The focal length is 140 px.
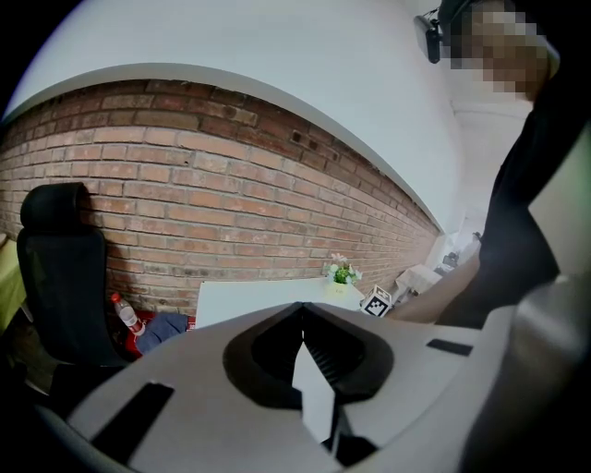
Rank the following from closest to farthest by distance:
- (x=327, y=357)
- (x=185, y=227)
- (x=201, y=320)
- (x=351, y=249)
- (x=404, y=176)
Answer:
(x=327, y=357) < (x=201, y=320) < (x=185, y=227) < (x=404, y=176) < (x=351, y=249)

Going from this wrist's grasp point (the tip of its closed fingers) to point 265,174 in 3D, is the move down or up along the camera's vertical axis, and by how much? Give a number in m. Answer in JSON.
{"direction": "up", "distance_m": 0.275}

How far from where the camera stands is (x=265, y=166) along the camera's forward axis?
0.461 metres

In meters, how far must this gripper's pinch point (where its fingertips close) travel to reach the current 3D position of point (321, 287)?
0.669

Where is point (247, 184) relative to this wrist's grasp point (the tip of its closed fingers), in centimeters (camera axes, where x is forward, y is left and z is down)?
(35.0, 18.0, -23.4)

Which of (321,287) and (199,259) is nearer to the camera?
(199,259)

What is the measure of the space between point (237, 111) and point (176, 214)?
399 mm

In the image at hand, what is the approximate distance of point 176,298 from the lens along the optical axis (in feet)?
1.565

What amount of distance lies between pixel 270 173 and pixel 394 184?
853 mm

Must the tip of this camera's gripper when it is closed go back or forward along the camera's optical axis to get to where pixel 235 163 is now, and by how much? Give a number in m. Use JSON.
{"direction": "forward", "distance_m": 0.306}

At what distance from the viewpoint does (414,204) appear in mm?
1066

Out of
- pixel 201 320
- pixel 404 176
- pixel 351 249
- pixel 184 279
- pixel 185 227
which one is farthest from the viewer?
pixel 351 249

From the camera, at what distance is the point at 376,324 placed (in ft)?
0.218

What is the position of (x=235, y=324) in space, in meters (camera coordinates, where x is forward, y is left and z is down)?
(0.071, 0.037, 0.053)

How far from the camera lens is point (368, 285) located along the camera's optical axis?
1.221 meters

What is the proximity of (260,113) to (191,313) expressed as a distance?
0.897 meters

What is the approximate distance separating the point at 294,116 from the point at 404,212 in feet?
3.735

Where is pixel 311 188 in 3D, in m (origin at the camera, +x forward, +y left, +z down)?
(0.573, -0.062, -0.199)

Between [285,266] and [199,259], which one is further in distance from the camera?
[285,266]

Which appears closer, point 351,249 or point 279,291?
point 279,291

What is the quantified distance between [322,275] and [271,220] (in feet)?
1.588

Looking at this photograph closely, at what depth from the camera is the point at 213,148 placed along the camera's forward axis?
36.5 centimetres

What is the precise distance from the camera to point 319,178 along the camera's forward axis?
569mm

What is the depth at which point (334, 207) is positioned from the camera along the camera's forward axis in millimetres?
665

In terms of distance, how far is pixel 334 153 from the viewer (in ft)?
1.812

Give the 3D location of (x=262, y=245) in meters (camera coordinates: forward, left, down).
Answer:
(0.573, 0.143, 0.040)

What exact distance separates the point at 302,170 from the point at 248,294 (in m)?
0.549
